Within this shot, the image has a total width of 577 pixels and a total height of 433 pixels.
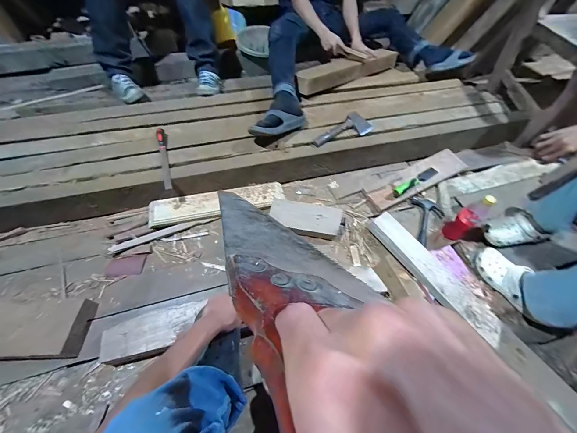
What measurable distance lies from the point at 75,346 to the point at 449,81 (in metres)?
1.810

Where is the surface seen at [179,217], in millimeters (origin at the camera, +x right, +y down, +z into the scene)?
(-380, 4, 877)

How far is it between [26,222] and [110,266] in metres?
0.353

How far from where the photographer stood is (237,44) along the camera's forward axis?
4.349ft

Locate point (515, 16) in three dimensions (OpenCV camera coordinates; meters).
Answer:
(1.106, -0.973, 1.221)

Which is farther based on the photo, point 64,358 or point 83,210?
point 83,210

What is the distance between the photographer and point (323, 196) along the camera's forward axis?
3.232 feet

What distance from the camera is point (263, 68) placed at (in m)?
1.469

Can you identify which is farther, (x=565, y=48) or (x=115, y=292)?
(x=565, y=48)

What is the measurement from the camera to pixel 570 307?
2.058 ft

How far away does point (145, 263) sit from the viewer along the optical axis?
80.6 centimetres

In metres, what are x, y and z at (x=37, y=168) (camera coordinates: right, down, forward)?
(-0.906, -0.173, 0.902)

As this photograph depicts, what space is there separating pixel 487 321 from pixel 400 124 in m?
0.751

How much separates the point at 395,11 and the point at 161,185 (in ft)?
5.420

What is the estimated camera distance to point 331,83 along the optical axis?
3.755 ft

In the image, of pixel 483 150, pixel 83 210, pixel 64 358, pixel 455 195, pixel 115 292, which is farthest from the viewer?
pixel 483 150

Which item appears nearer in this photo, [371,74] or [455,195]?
[455,195]

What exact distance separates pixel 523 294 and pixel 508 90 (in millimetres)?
1101

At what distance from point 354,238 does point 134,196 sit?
0.798 metres

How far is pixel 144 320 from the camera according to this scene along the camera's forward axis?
0.677 m

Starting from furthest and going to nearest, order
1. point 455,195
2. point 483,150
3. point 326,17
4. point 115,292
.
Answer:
point 326,17
point 483,150
point 455,195
point 115,292

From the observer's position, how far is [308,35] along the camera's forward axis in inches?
53.67

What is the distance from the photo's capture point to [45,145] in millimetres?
914
